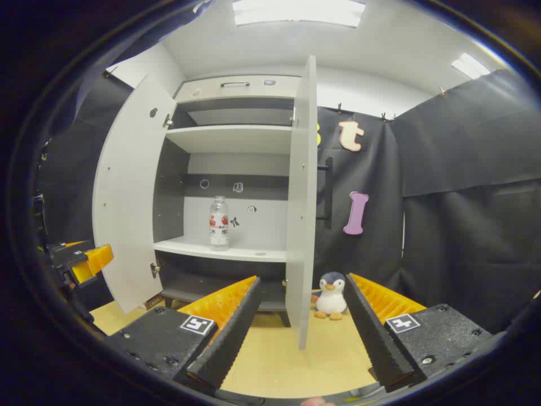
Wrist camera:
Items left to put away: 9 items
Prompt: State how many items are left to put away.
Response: There are 9 items left to put away.

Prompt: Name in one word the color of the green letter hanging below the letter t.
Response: Purple

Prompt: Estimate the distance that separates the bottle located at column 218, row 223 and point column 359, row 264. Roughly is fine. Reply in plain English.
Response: Between the bottle located at column 218, row 223 and point column 359, row 264, the distance is 37 inches.

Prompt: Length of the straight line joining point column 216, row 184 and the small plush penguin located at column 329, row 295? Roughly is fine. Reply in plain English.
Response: The distance from point column 216, row 184 to the small plush penguin located at column 329, row 295 is 30 inches.

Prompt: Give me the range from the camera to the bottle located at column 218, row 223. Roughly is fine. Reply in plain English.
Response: The estimated depth of the bottle located at column 218, row 223 from the camera is 23 inches.

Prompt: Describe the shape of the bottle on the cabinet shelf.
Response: It is roughly cylindrical, with a narrower neck at the top.

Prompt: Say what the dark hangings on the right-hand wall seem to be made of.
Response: They seem to be made of black fabric.

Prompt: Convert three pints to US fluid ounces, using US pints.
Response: Three US pints equal 48 US fluid ounces.

